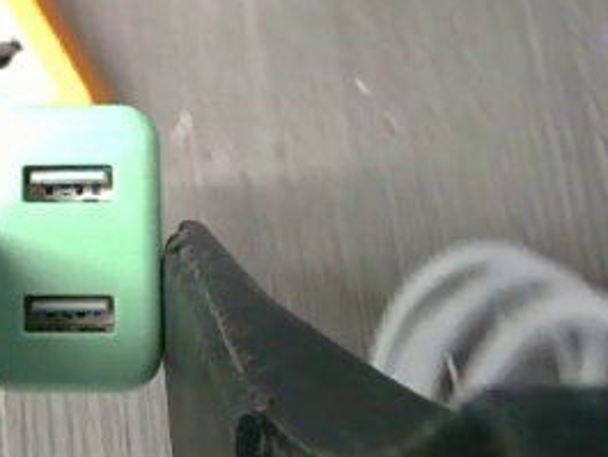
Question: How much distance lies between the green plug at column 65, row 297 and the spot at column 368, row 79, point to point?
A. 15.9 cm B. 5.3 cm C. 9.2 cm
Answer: A

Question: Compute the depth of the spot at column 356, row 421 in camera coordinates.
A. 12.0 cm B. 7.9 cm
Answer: B

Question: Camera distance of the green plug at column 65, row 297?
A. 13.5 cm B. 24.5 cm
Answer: A

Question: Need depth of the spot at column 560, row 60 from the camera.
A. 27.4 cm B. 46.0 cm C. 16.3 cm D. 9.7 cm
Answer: A

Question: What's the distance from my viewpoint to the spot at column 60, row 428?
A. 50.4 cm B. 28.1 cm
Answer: B

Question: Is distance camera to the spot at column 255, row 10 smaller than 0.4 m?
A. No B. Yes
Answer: B

